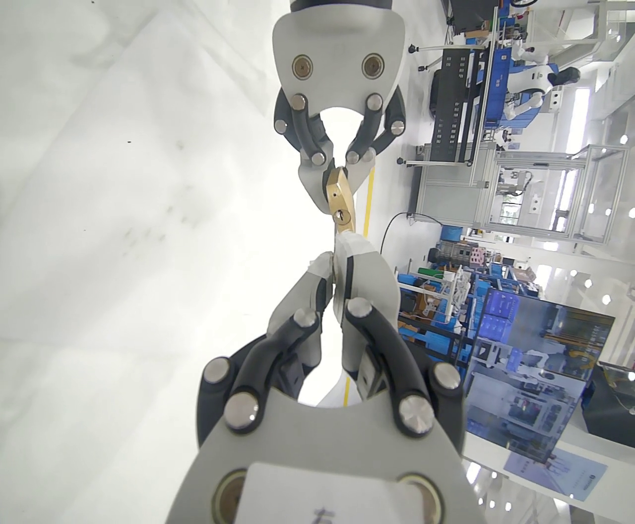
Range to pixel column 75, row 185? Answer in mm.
172

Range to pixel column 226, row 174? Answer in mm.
277

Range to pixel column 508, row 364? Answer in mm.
1784

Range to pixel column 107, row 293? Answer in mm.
205

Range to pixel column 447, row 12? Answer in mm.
3150

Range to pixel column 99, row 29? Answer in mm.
158

